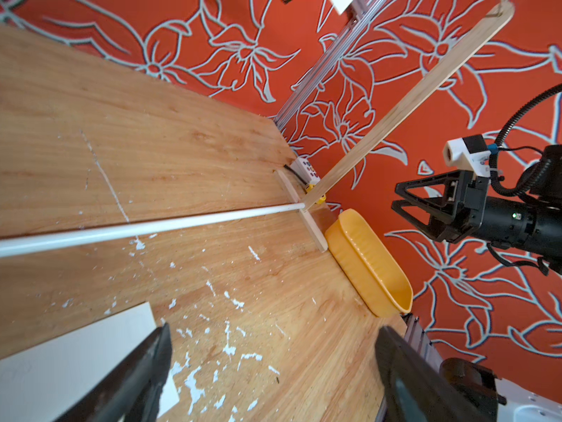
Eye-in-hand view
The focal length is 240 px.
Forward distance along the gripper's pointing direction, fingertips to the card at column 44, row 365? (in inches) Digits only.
1.9
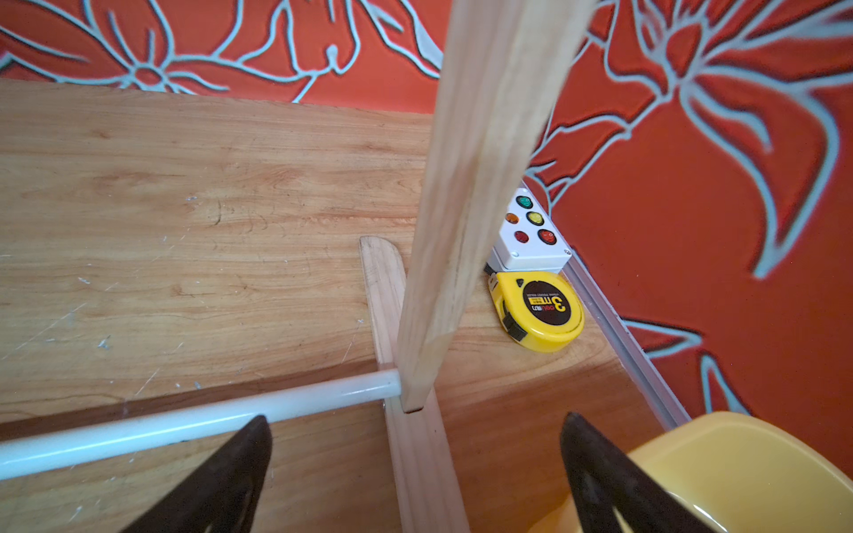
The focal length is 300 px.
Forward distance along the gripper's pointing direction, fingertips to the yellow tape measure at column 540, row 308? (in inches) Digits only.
4.3
